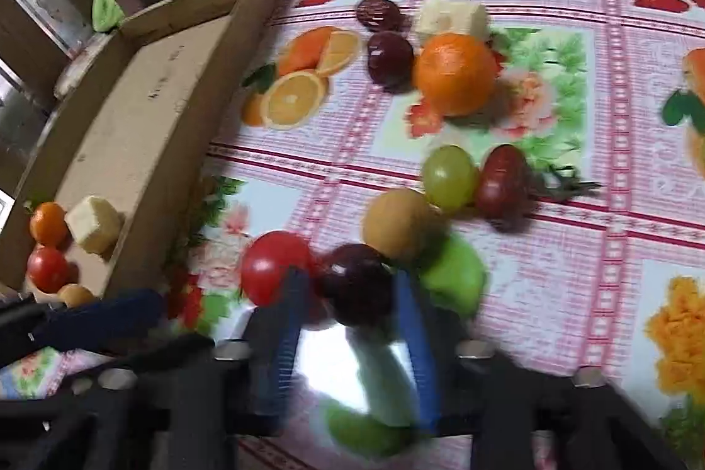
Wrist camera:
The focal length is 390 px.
<question>Can you estimate how wide the green grape actually is? I need it in centimetres. Number only.</question>
<answer>2.3</answer>
<question>From this vantage point, how far off is the dark plum? I need it in centimetres. Number only.</question>
<answer>11.9</answer>
<question>Now find how far the orange located at [456, 73] is from the green grape located at [450, 176]. I need it in centimetres. Number only.</question>
<answer>4.4</answer>
<question>Could you estimate how far the tan round fruit is from the camera? I need it in centimetres. Number only.</question>
<answer>13.0</answer>
